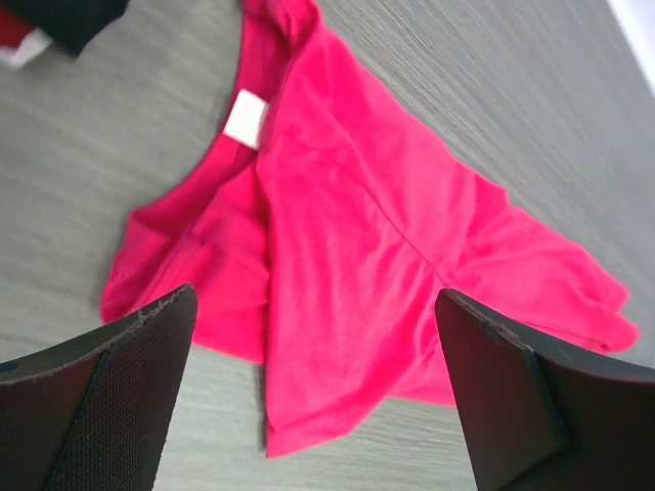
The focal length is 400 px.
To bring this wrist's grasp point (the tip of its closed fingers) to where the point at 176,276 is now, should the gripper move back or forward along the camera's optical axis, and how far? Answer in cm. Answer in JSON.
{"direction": "forward", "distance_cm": 4.9}

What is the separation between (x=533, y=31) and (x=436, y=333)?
0.334m

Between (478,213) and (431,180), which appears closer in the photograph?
(431,180)

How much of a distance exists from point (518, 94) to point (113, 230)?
1.277ft

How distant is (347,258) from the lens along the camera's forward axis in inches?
10.71

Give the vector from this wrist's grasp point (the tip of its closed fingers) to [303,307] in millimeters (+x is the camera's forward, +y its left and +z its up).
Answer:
(106, 13, -20)

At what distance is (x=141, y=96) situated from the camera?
0.672 ft

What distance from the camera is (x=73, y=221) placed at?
190mm

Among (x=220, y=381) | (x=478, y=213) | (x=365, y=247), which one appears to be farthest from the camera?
(x=478, y=213)

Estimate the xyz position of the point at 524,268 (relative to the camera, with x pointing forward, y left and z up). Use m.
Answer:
(0.409, -0.201, -0.021)

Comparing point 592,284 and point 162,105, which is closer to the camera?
point 162,105

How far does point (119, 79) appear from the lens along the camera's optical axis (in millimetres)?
198

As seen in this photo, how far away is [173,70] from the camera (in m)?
0.213

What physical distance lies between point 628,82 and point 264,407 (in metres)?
0.650

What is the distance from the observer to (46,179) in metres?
0.183

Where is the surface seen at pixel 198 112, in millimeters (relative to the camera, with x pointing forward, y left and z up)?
(221, 72, 75)

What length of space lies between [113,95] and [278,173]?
92mm

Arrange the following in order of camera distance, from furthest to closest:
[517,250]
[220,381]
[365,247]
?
[517,250]
[365,247]
[220,381]

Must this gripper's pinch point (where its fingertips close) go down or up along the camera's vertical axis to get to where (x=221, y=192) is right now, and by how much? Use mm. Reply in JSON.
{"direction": "up", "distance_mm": 48}

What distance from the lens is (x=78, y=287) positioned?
0.631ft

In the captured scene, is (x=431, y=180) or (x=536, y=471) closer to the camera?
(x=536, y=471)

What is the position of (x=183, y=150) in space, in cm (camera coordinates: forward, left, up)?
(21.8, 7.9, 5.3)

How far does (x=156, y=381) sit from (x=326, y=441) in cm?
19.3

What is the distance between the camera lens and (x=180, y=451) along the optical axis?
225 mm

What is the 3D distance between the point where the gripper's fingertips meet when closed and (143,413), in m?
0.069

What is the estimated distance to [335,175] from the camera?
261 millimetres

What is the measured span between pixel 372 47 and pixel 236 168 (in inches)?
5.65
